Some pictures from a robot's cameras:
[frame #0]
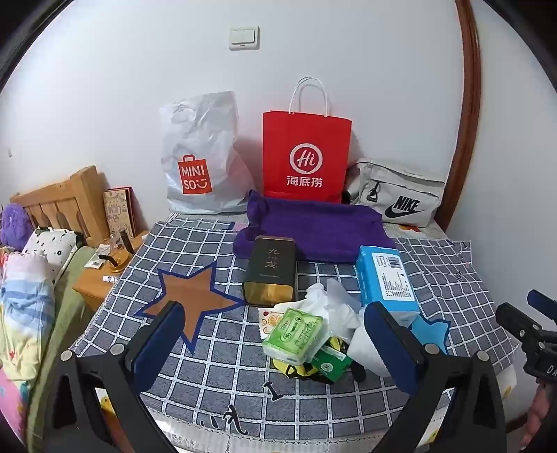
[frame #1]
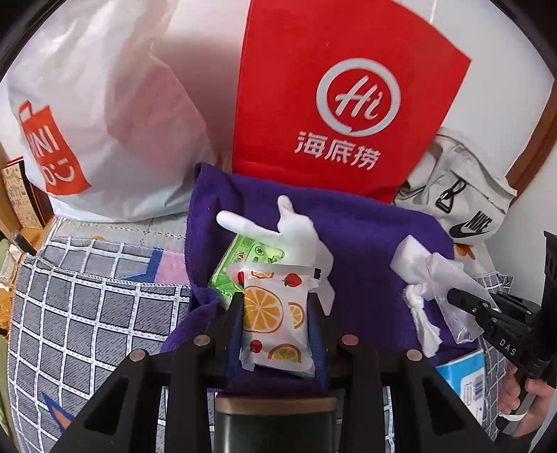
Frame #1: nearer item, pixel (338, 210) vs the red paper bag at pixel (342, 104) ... the red paper bag at pixel (342, 104)
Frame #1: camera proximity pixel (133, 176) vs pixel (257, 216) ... pixel (133, 176)
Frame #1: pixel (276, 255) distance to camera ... 7.7 inches
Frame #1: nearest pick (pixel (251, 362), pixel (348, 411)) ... pixel (348, 411)
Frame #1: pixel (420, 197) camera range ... 11.4 inches
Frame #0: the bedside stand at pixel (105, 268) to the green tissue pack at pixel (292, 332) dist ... 28.9 inches
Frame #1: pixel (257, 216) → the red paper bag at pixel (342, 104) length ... 6.0 inches
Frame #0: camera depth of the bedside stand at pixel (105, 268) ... 23.6 inches
